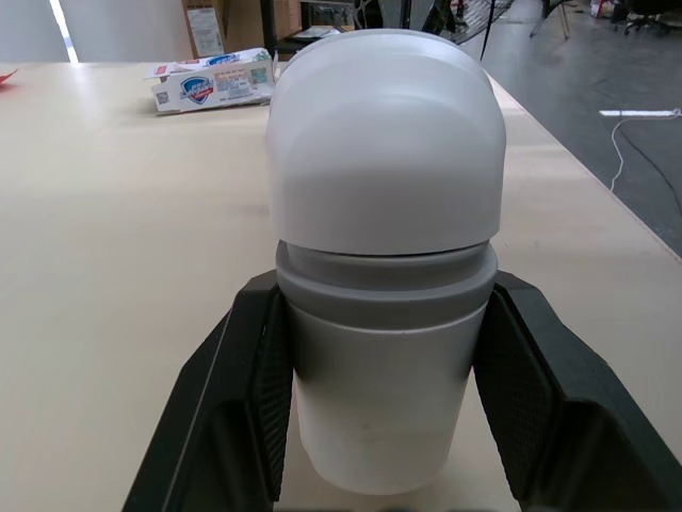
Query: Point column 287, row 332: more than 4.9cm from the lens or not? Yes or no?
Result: yes
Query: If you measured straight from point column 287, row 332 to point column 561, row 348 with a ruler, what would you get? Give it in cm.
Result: roughly 4.8cm
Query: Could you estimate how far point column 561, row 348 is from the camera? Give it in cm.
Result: The camera is 6.4cm from point column 561, row 348.
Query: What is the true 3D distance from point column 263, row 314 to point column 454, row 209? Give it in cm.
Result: Estimated: 3.6cm.
